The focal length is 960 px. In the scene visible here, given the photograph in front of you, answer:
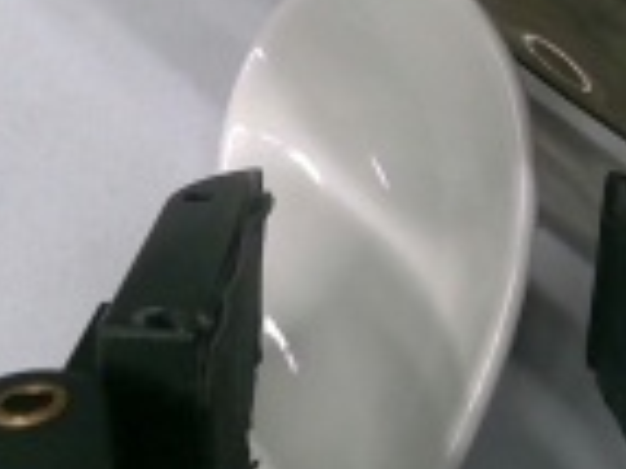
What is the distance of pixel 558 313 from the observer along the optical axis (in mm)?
111

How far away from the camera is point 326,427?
9.2 centimetres

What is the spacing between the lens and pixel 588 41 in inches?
3.99

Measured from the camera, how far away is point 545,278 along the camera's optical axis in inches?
4.43

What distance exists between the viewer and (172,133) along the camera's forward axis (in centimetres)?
12.7

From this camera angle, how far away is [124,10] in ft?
0.441

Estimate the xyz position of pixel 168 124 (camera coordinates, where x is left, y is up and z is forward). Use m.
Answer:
(0.019, 0.015, 0.127)

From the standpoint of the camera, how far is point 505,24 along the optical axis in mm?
114

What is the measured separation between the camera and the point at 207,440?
0.064 metres

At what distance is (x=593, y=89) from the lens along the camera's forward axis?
10.9 cm
